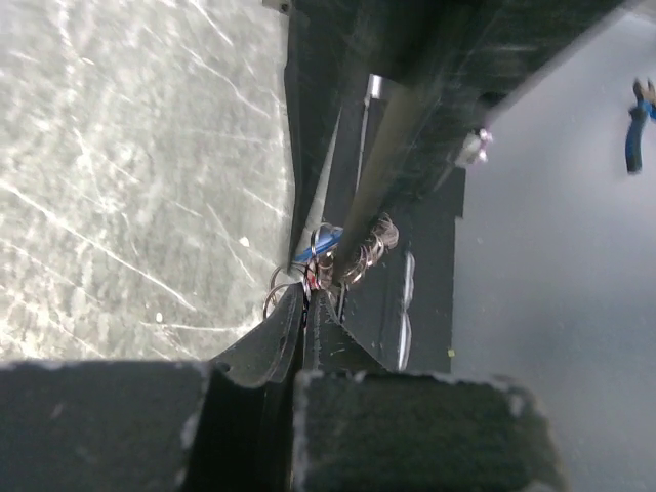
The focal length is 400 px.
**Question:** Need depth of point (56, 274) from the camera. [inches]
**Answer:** 14.3 inches

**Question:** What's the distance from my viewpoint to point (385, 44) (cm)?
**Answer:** 12.3 centimetres

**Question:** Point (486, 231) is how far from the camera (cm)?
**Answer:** 45.6 centimetres

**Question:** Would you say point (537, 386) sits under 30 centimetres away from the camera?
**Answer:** no

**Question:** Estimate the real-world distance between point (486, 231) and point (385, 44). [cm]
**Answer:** 37.4 centimetres

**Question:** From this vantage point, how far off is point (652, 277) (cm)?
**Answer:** 48.3 centimetres

